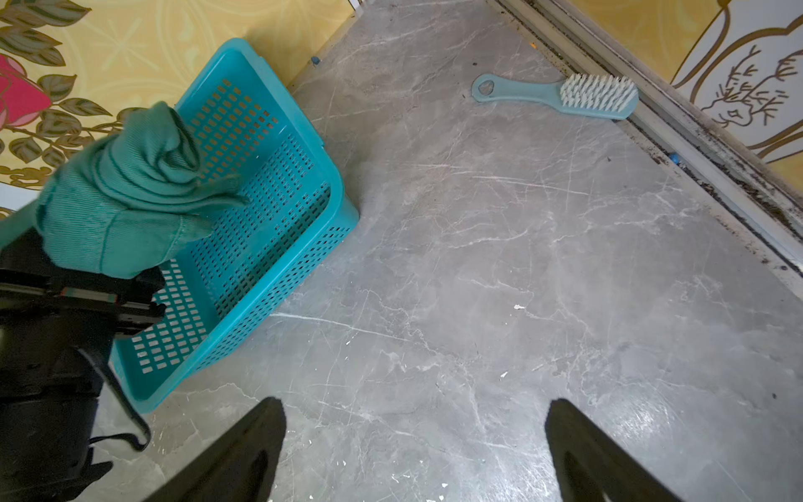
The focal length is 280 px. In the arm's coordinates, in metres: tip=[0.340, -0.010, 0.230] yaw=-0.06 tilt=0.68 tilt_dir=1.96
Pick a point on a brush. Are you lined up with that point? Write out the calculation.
Brush: pixel (603, 96)
Spot straight below the gripper: (475, 332)
Gap right in the picture ~ 0.129 m
Gap up in the picture ~ 0.217 m
Picture right, in the arm's axes = (cos(yaw), sin(yaw)) = (cos(-0.06), sin(-0.06)) = (0.998, -0.060)
Picture up, in the arm's axes = (-sin(yaw), cos(yaw)) = (0.060, 0.998)
Move = gap right * picture right + gap up * picture up = 0.129 * (0.998, -0.060) + 0.217 * (0.060, 0.998) = (0.142, 0.209) m
Target = tip + move = (0.340, -0.010) + (0.142, 0.209) = (0.482, 0.199) m
Length of the move = sqrt(0.142**2 + 0.209**2) = 0.253 m
Lined up (within 0.02 m)? 0.253 >= 0.02, so no
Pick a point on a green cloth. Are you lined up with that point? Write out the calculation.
Green cloth: pixel (121, 203)
Spot straight below the gripper: (475, 332)
Gap right in the picture ~ -0.242 m
Gap up in the picture ~ 0.099 m
Picture right, in the arm's axes = (cos(yaw), sin(yaw)) = (cos(-0.06), sin(-0.06)) = (0.998, -0.060)
Picture up, in the arm's axes = (-sin(yaw), cos(yaw)) = (0.060, 0.998)
Move = gap right * picture right + gap up * picture up = -0.242 * (0.998, -0.060) + 0.099 * (0.060, 0.998) = (-0.236, 0.113) m
Target = tip + move = (0.340, -0.010) + (-0.236, 0.113) = (0.104, 0.103) m
Length of the move = sqrt((-0.236)**2 + 0.113**2) = 0.262 m
Lined up (within 0.02 m)? 0.262 >= 0.02, so no
